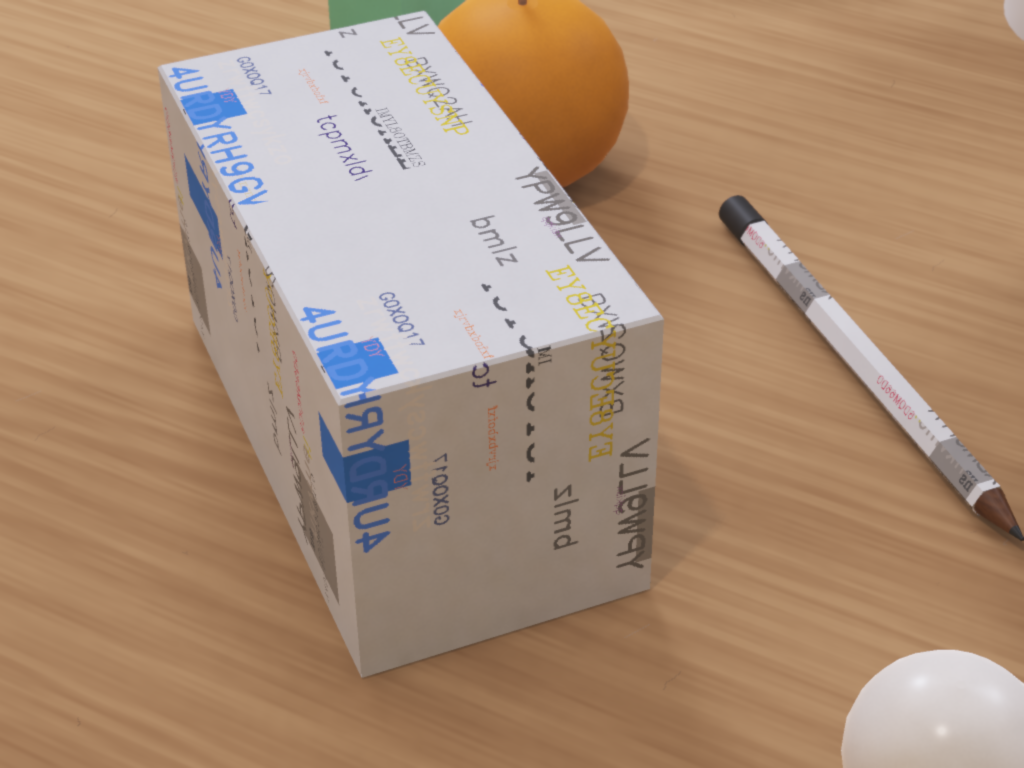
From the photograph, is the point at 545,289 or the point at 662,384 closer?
the point at 545,289

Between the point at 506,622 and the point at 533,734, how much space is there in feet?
0.094

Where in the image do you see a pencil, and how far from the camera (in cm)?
(871, 366), 48.6 cm

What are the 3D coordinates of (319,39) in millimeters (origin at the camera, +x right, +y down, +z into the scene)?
(-47, -83, 474)

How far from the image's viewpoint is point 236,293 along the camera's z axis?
17.44 inches

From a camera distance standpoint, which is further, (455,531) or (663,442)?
(663,442)

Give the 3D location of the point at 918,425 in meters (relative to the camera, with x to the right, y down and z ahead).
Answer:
(0.097, 0.010, 0.470)

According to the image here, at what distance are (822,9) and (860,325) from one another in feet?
0.553

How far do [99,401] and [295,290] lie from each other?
114mm

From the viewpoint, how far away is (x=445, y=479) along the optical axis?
0.393 m

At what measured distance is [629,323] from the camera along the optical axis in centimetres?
38.7

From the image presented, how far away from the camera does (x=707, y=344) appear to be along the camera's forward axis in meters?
0.507

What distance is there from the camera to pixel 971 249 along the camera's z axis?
0.538 m

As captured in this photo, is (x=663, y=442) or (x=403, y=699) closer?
(x=403, y=699)

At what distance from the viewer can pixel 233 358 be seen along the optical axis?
470 mm

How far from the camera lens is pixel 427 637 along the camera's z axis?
0.419 m

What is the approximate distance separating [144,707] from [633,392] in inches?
4.84

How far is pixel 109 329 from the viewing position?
514mm
